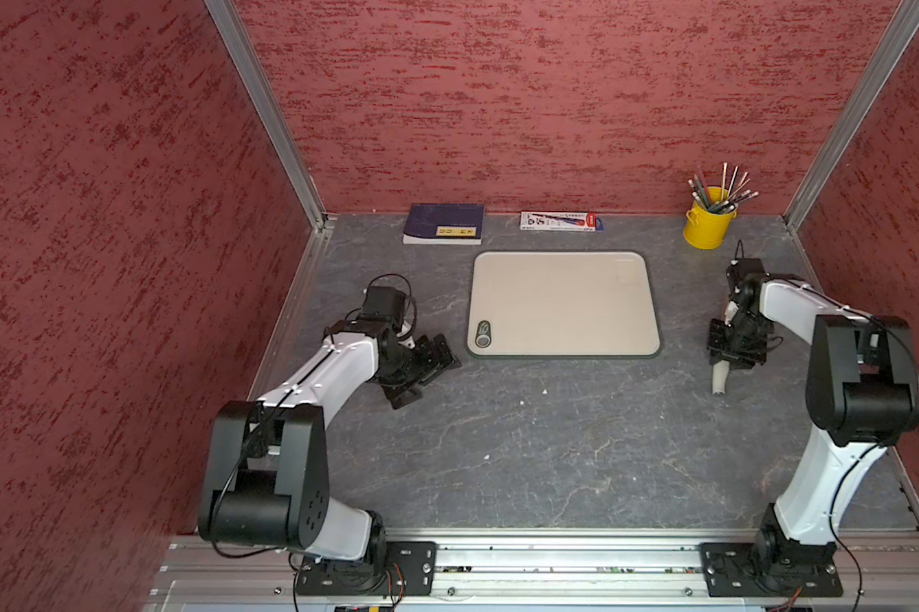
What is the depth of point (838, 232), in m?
1.11
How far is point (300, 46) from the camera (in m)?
0.94
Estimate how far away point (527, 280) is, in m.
1.10
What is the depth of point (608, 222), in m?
1.23
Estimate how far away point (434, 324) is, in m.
1.04
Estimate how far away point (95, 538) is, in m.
0.64
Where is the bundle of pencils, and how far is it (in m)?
(735, 187), 1.106 m
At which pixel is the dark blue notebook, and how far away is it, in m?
(425, 223), 1.209 m
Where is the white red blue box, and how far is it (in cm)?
(543, 220), 120.2 cm
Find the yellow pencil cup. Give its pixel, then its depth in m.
(706, 228), 1.141 m
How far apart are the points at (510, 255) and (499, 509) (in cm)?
54.0
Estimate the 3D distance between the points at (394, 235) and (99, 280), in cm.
60.5
